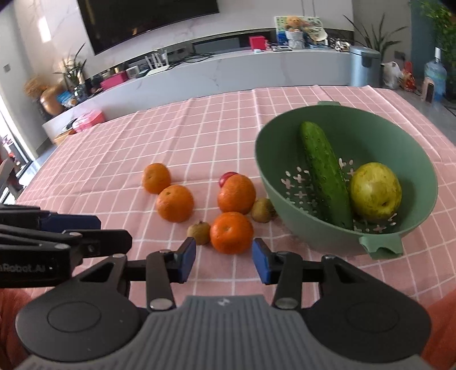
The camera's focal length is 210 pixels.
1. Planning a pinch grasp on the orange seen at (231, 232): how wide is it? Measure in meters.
Looks like 0.043 m.
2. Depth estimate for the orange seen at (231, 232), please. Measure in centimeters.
Approximately 19.5 cm.
